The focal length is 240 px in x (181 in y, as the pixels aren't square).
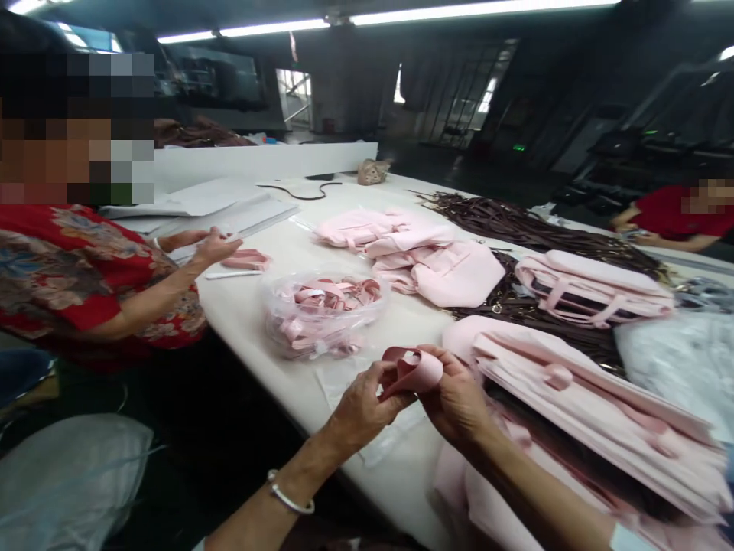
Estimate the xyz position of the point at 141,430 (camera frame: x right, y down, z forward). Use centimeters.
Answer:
(-67.1, 61.0, 74.0)

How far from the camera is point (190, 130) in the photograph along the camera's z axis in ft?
5.616

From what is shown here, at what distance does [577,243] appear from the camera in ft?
3.443

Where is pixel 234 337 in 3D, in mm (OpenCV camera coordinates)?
(-351, 214, 637)

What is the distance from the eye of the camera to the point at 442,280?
2.447 feet

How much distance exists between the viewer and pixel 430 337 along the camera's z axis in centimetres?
63.0

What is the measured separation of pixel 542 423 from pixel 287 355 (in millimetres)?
503

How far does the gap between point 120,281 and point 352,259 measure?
61.0 centimetres

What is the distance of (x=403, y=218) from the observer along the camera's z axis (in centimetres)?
112.5

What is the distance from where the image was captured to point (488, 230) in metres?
1.172

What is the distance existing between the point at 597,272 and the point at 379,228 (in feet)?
2.347

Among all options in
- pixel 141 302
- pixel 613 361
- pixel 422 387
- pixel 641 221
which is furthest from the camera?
pixel 641 221

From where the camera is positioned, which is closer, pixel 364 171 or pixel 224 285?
pixel 224 285

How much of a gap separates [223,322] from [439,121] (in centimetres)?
870.3

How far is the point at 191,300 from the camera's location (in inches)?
24.05

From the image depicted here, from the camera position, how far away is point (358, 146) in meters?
1.700

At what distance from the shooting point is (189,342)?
62.8 cm

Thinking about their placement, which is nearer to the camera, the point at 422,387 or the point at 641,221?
the point at 422,387

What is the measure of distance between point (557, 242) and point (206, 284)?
145.5 cm

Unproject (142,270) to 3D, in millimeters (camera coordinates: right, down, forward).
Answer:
(-439, -14, 463)

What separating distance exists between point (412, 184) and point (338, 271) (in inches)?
57.47

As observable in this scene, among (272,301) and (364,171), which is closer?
(272,301)

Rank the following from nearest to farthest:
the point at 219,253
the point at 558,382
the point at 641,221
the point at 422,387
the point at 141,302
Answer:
the point at 422,387
the point at 558,382
the point at 141,302
the point at 219,253
the point at 641,221
